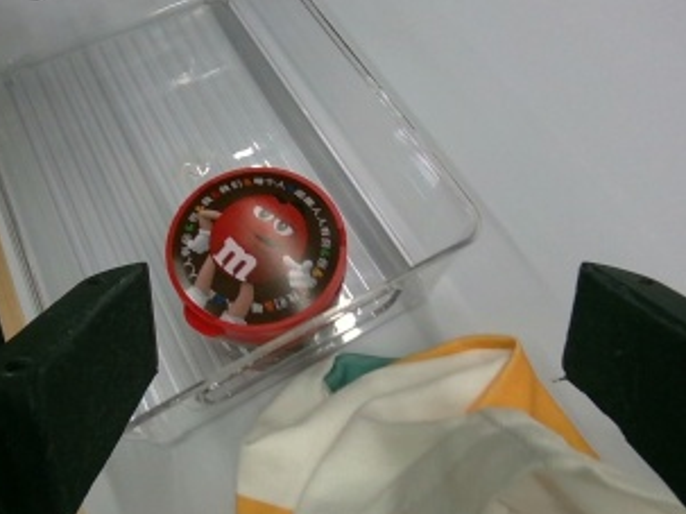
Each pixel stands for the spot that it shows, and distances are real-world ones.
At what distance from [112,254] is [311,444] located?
144 mm

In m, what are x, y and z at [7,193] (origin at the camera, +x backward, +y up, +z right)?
(-0.255, 0.034, -0.181)

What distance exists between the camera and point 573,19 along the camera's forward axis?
0.345 metres

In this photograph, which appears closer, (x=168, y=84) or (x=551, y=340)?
(x=551, y=340)

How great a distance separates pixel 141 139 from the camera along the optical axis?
279mm

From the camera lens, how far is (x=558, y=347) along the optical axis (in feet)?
0.810

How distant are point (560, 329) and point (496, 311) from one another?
32mm

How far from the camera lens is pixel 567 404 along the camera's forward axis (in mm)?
236

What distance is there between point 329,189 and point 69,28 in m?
0.208

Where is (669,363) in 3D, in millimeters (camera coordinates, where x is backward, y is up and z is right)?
(-75, -16, 48)

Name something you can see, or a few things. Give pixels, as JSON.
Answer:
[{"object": "clear plastic tray", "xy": [121, 84]}]

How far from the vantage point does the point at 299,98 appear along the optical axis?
299 mm

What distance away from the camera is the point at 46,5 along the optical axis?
0.315 meters

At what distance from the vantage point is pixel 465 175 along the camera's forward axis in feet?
0.934

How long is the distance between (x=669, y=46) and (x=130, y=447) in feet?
1.334

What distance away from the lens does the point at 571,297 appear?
25.8 cm

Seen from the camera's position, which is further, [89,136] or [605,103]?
[605,103]

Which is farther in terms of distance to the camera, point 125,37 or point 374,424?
point 125,37
